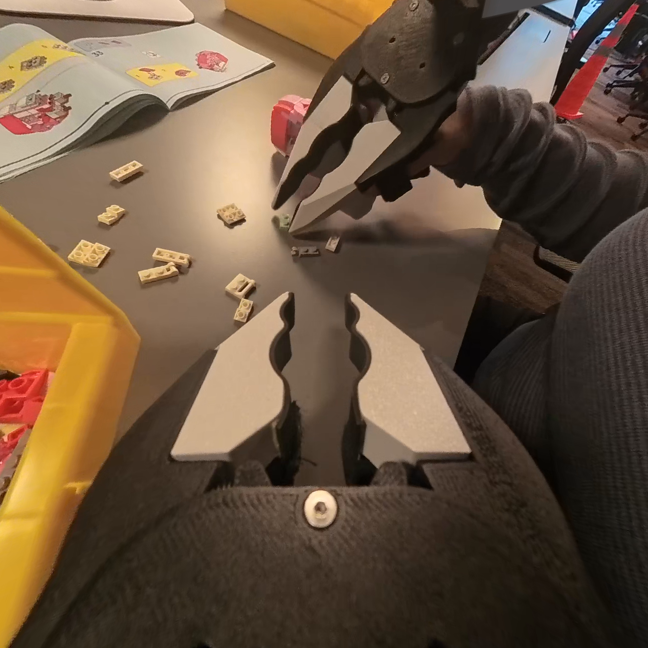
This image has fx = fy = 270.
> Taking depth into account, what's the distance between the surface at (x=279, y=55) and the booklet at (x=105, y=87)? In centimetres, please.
27.2cm.
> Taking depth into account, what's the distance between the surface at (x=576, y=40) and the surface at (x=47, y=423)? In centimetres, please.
246.2cm.
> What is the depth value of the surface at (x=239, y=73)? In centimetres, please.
33.4cm.
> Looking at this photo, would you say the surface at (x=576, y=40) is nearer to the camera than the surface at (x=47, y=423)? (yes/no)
No.
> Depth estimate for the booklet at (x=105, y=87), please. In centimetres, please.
23.0cm.
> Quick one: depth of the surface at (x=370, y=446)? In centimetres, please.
7.2cm.
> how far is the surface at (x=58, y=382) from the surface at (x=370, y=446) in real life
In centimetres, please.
11.0cm.
